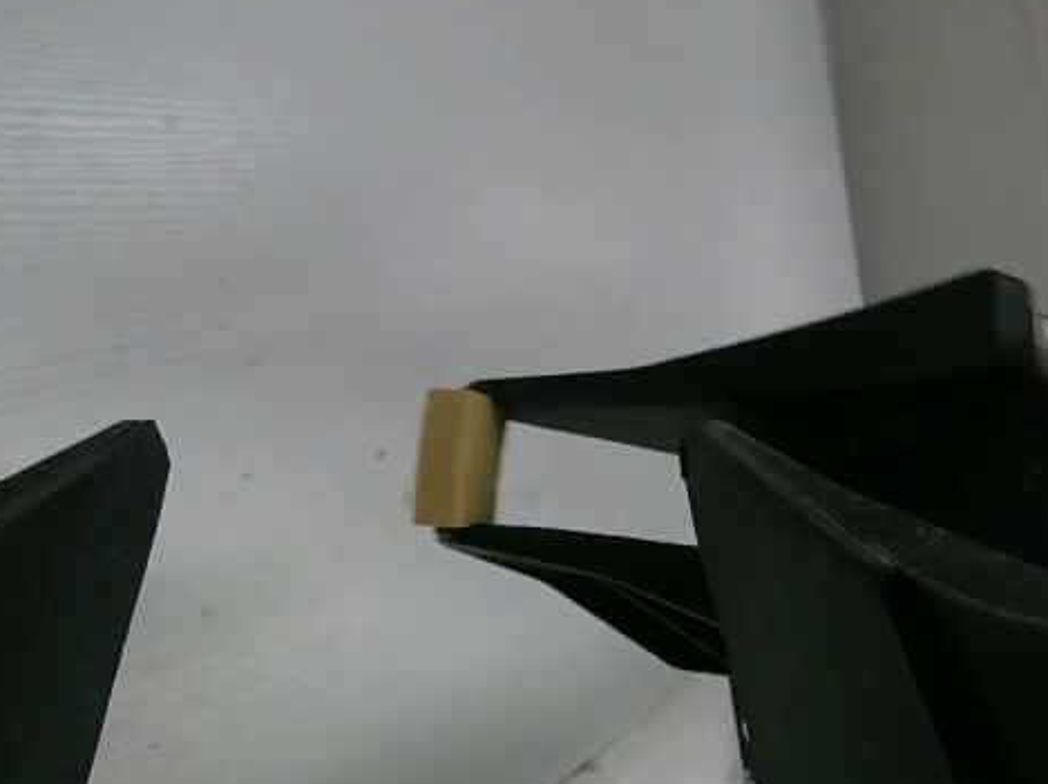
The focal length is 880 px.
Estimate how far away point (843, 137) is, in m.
0.800
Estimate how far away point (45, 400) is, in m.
0.313
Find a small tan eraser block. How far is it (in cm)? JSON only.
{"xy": [459, 463], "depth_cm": 20.5}
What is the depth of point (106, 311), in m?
0.330
